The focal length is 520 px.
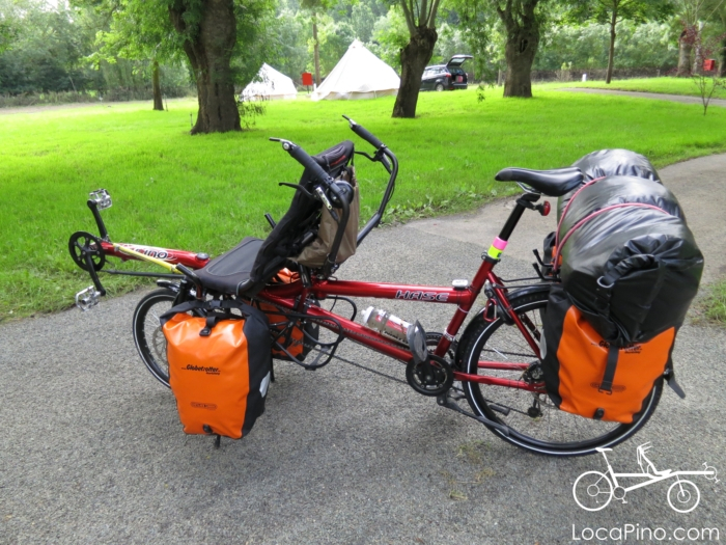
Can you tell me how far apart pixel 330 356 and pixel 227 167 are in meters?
7.46

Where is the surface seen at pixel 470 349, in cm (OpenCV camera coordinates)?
(56, 40, 270)

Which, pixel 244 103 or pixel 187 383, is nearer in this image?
pixel 187 383

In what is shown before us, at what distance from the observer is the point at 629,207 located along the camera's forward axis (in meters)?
2.04

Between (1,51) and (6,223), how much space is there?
750 centimetres

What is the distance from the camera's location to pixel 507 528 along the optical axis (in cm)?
232

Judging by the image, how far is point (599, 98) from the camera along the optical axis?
20.5m

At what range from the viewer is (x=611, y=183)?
2307 millimetres

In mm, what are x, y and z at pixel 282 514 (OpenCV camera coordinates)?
(-375, 1127, 2432)

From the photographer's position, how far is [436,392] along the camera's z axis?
2783 mm

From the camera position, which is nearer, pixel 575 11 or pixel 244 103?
pixel 244 103

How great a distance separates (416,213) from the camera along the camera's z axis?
685 centimetres

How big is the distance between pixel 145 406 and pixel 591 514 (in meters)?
2.56

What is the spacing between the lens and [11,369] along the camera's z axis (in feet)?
12.0

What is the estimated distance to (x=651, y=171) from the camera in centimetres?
264

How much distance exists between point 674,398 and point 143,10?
14.6 m

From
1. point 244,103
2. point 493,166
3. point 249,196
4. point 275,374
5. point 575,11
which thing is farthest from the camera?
point 575,11

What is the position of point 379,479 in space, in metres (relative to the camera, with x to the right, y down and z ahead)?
(0.08, 1.04, 2.62)

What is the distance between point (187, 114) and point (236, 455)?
22.6 m

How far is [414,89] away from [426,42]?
149 centimetres

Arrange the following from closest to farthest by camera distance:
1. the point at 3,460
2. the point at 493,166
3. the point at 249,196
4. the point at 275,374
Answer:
the point at 3,460 < the point at 275,374 < the point at 249,196 < the point at 493,166

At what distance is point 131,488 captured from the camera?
102 inches
